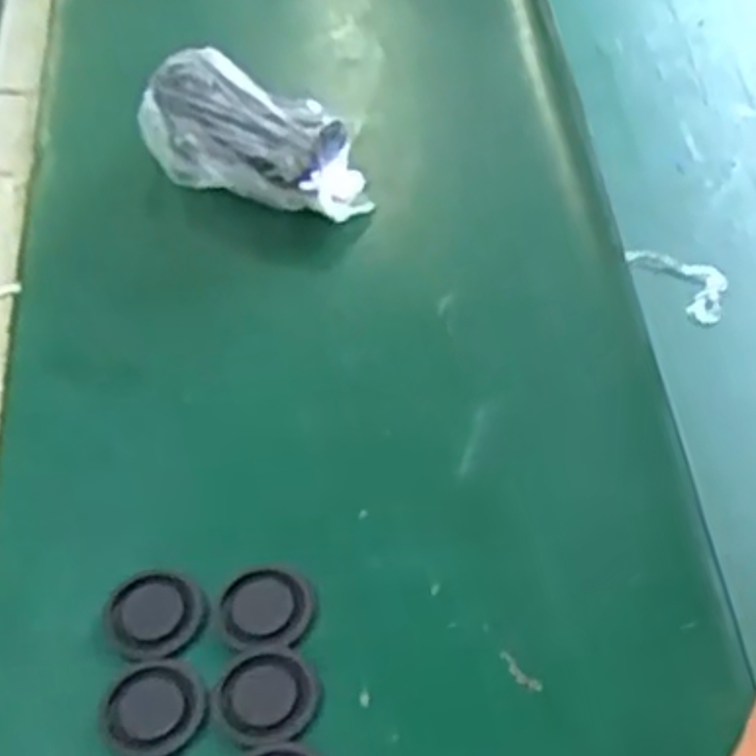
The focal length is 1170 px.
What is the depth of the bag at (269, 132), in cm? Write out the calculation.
Opposite edges: (145, 89), (373, 207)
Real span: about 15.5 cm
Span in pixels = sqrt((373 - 145)^2 + (207 - 89)^2) = 257 px
Distance from the camera = focal length * real span / span in pixels = 1170 * 15.5 / 257 = 70.6 cm
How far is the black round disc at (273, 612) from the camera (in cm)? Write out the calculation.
Opposite edges: (219, 608), (316, 608)
Real span: about 4.5 cm
Span in pixels = 316 - 219 = 97 px
Distance from the camera = focal length * real span / span in pixels = 1170 * 4.5 / 97 = 54.3 cm
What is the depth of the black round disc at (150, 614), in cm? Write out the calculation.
Opposite edges: (106, 614), (206, 614)
Real span: about 4.7 cm
Span in pixels = 206 - 106 = 100 px
Distance from the camera = focal length * real span / span in pixels = 1170 * 4.7 / 100 = 55.0 cm
